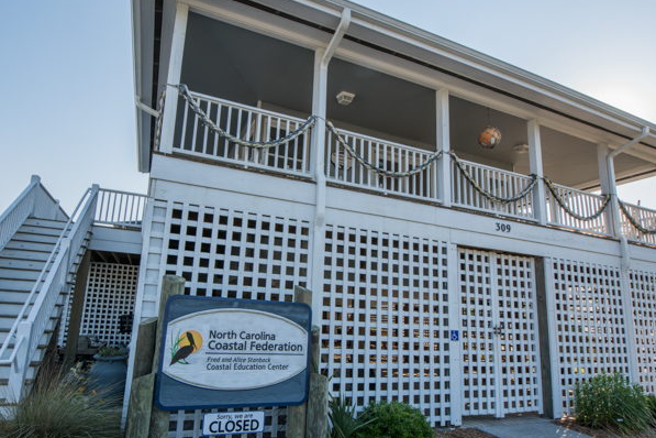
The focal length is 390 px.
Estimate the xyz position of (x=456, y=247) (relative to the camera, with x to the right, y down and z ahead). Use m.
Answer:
(1.96, 0.45, 6.13)

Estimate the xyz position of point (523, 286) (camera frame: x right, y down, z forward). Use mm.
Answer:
(3307, 1167, 6828)

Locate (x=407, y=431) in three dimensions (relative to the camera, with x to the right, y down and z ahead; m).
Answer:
(0.78, 2.13, 3.84)

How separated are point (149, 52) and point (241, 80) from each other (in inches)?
67.0

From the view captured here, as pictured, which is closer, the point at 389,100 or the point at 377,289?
the point at 377,289

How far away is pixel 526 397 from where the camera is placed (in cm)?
639

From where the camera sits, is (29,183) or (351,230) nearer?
(351,230)

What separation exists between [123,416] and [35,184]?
6394 mm

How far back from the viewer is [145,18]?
5.23 m

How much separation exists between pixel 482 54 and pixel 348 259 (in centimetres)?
381

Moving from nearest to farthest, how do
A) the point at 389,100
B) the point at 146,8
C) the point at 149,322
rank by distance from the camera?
the point at 149,322
the point at 146,8
the point at 389,100

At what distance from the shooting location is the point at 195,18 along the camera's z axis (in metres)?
5.49

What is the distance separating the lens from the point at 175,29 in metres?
4.84

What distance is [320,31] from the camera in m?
5.53

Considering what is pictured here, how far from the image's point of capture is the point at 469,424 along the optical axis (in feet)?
18.4

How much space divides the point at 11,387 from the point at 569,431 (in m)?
6.96

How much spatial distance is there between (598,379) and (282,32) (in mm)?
6974

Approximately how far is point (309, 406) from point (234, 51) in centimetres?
536

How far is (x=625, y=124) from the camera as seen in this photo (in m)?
7.85

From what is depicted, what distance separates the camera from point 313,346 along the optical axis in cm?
386

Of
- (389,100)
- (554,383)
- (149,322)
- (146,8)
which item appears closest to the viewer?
(149,322)

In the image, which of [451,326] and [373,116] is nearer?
[451,326]

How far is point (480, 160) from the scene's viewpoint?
35.0 feet
